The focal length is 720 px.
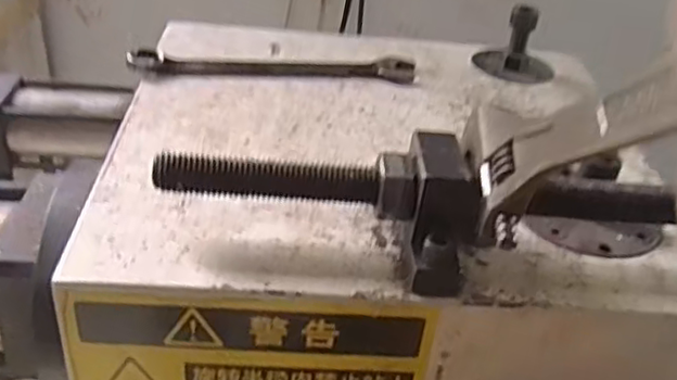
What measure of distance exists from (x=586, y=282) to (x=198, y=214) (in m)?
0.225

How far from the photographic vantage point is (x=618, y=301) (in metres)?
0.389

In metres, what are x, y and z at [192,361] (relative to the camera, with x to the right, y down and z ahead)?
(-0.081, 0.095, 0.399)

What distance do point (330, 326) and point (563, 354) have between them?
0.133 meters

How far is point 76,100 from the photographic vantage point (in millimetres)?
651

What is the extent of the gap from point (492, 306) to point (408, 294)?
0.045m

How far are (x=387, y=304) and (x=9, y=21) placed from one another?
136.1 centimetres

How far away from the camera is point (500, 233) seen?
1.142ft

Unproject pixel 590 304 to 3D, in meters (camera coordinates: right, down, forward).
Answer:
(0.136, 0.062, 0.387)

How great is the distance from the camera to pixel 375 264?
39.7 centimetres

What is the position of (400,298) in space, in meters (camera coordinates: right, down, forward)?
(0.033, 0.057, 0.377)

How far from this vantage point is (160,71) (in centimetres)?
55.4

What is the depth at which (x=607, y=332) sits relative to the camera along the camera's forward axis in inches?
15.41

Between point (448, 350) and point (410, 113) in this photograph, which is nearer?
point (448, 350)

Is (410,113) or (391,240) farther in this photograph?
(410,113)

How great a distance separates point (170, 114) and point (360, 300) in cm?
21.5

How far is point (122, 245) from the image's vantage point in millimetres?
388

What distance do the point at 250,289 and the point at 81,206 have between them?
0.389 feet

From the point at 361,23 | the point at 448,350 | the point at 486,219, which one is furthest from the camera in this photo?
the point at 361,23

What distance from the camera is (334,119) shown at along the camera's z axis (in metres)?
0.524

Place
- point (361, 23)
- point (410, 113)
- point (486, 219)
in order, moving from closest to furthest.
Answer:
1. point (486, 219)
2. point (410, 113)
3. point (361, 23)

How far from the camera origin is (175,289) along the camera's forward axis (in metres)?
0.367
